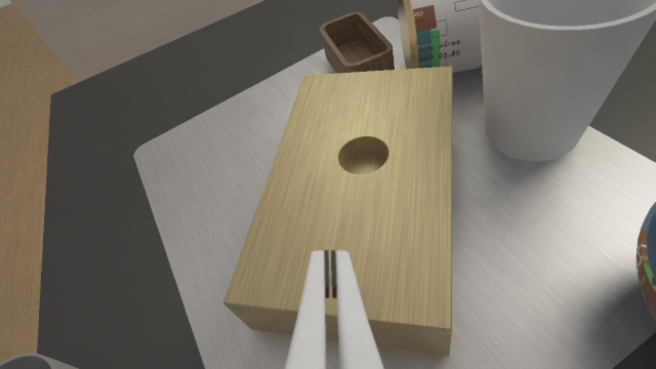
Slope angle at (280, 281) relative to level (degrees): 0
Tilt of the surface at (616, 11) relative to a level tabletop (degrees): 83
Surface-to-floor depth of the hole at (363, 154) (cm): 1.6
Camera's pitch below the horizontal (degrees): 50
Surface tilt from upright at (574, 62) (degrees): 7
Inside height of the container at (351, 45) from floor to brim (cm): 2.6
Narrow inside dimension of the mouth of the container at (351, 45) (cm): 3.6
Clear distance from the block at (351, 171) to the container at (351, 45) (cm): 2.2
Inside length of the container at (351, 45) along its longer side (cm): 7.3
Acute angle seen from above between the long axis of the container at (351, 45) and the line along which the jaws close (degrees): 72
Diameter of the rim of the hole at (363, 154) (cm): 3.2
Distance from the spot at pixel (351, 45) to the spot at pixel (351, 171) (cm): 18.1
